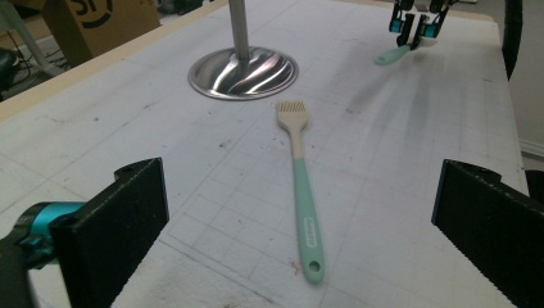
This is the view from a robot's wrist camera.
Input: Find the depth of the spot at pixel (236, 41).
Output: 351 millimeters.
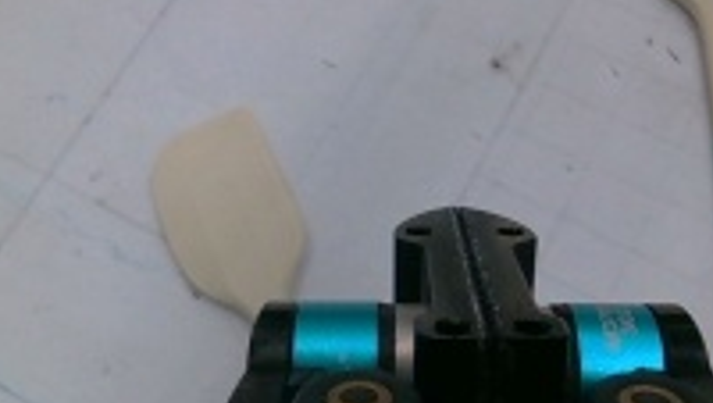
Input: Find the depth of the spot at pixel (483, 76).
Output: 262 millimeters.
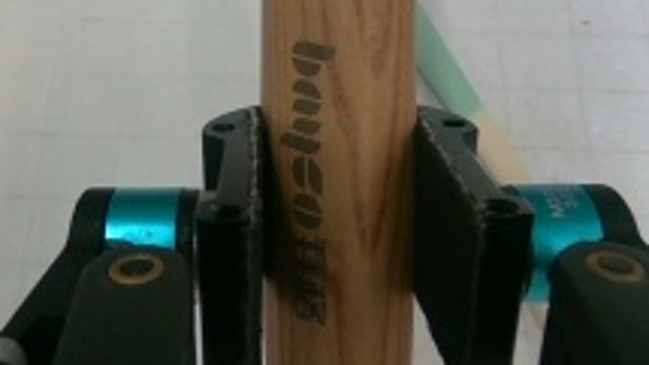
Input: Find the depth of the spot at pixel (484, 272).
Output: 70 millimeters.
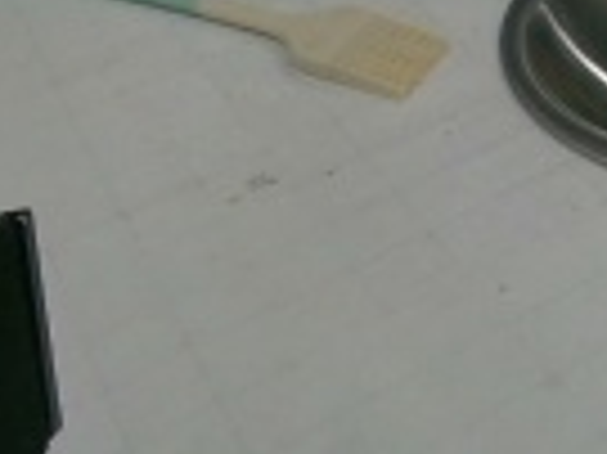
Input: Find the depth of the spot at pixel (294, 168).
Output: 299 millimeters.
